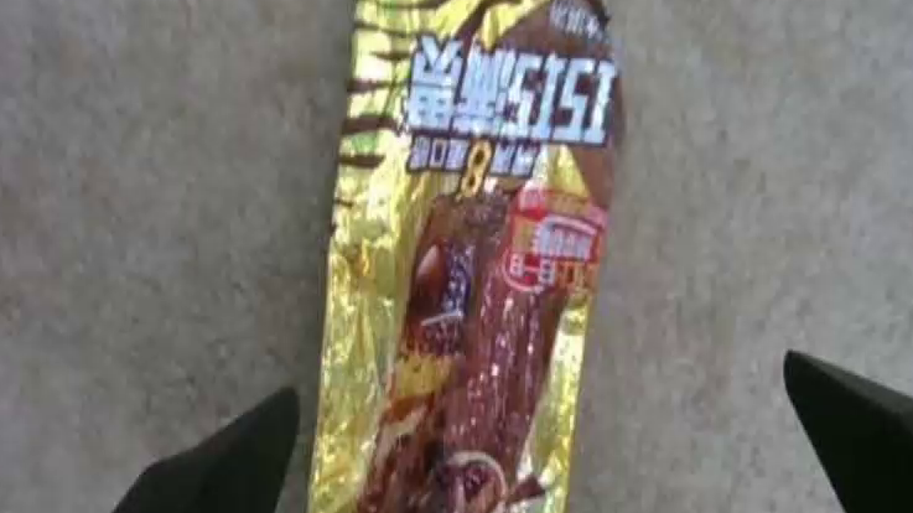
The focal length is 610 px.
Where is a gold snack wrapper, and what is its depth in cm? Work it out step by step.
Pixel: (484, 113)
Edges: (325, 324), (582, 350)
Apparent size = sqrt((582 - 325)^2 + (350 - 324)^2) = 258 px
True size ≈ 6.2 cm
Distance = focal length * true size / apparent size = 610 * 6.2 / 258 = 14.7 cm
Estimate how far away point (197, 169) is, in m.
0.135
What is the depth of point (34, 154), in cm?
12.7
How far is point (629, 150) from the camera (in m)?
0.165
